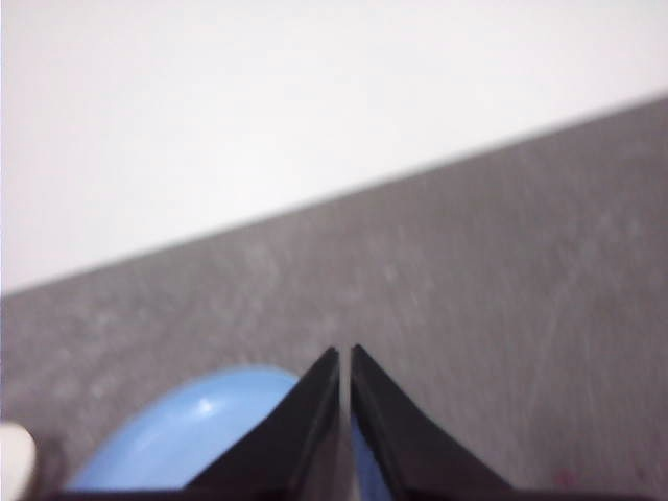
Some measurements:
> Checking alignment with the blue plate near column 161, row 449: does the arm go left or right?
Going by the photo, left.
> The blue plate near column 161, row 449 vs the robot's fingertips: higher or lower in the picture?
In the picture, the blue plate near column 161, row 449 appears lower than the robot's fingertips.
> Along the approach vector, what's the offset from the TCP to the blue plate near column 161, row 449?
About 186 millimetres.
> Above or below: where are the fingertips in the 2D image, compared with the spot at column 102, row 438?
The fingertips appear above the spot at column 102, row 438 in the 2D image.
